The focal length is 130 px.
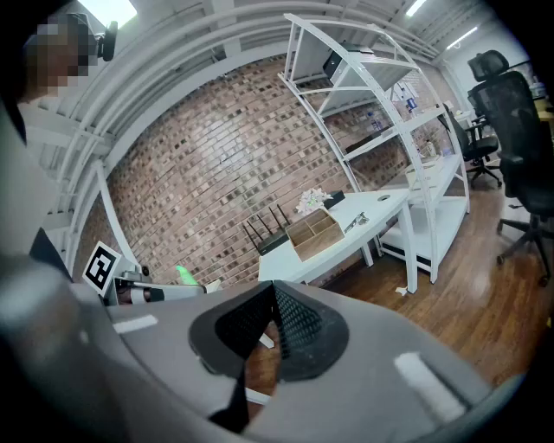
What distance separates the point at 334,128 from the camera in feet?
3.10

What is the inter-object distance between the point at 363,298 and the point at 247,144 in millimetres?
1514

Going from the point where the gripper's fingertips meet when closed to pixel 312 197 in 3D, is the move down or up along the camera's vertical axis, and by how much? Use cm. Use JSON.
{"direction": "up", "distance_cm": 16.9}

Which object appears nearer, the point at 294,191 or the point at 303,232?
the point at 303,232

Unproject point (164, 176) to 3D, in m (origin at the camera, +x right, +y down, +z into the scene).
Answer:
(-0.984, -0.367, 0.916)

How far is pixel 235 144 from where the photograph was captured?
36.48 inches

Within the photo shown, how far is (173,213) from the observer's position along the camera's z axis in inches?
37.89

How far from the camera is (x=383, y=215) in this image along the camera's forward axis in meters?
0.43

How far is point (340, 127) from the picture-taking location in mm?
945

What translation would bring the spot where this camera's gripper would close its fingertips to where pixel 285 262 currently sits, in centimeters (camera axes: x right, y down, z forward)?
(4.9, 14.3, 45.3)

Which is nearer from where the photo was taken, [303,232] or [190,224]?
[303,232]

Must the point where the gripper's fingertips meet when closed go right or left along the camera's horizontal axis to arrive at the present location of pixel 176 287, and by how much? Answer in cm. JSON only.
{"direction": "left", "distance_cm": 12.6}

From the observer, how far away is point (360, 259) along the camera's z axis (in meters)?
1.12

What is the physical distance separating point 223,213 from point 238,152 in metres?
0.49

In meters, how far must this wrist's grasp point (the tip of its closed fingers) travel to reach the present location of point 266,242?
0.74

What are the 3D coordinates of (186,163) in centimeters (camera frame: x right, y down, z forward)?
(-74.2, -45.5, 91.8)

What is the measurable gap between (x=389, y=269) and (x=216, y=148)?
68.88 inches

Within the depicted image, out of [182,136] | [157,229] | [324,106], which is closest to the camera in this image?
[324,106]

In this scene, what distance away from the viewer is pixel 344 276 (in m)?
1.11

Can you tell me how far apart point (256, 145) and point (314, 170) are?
19.59 inches

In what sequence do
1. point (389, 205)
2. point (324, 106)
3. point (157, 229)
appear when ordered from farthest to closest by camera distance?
point (157, 229) → point (324, 106) → point (389, 205)

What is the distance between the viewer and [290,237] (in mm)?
554

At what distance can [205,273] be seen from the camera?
3.426 ft

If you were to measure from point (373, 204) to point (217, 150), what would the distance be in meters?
1.12

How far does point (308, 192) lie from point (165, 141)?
1.32 m

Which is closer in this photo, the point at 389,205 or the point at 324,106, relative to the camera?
the point at 389,205

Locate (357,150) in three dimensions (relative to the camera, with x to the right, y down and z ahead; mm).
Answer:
(551, -458, 743)
